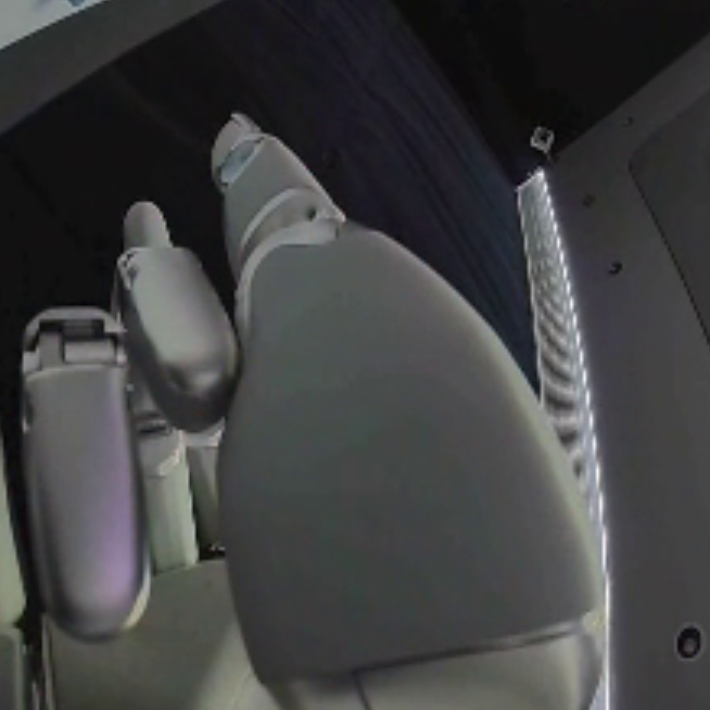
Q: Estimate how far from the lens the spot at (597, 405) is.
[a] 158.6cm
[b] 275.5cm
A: a
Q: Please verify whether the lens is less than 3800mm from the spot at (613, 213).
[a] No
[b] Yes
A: b
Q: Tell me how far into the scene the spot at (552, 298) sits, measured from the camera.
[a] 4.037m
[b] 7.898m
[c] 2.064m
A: c
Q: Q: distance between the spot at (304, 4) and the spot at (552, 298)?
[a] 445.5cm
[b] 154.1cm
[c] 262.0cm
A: b
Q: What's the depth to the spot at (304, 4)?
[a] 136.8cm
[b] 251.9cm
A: a
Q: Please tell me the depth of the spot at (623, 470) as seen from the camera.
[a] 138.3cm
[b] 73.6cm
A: a
